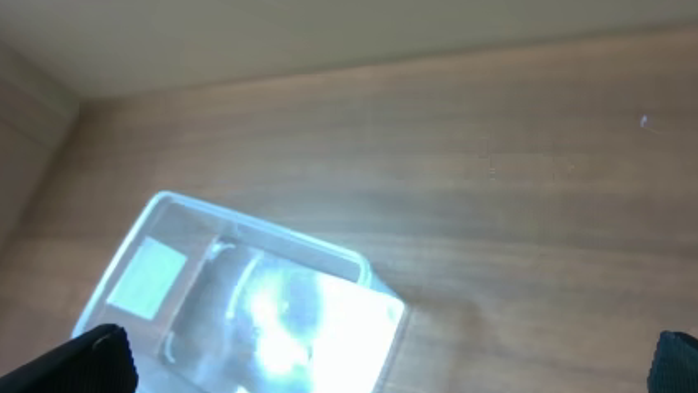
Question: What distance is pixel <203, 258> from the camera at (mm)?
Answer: 673 mm

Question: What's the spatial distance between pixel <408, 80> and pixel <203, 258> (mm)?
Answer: 329 mm

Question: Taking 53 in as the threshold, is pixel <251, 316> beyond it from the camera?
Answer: nope

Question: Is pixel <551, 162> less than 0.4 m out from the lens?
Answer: nope

